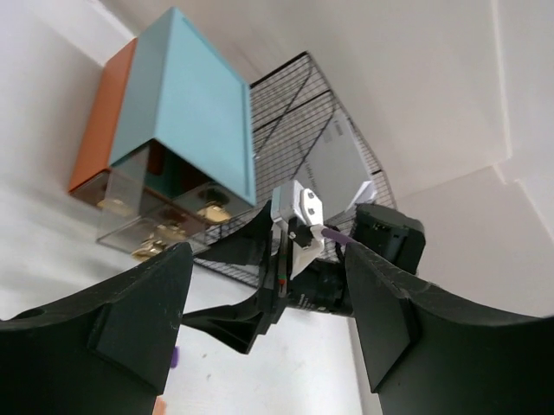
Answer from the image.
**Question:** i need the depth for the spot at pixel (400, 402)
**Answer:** Roughly 8.3 centimetres

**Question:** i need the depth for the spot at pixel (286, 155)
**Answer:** Roughly 62.0 centimetres

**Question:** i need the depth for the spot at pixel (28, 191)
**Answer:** Roughly 34.0 centimetres

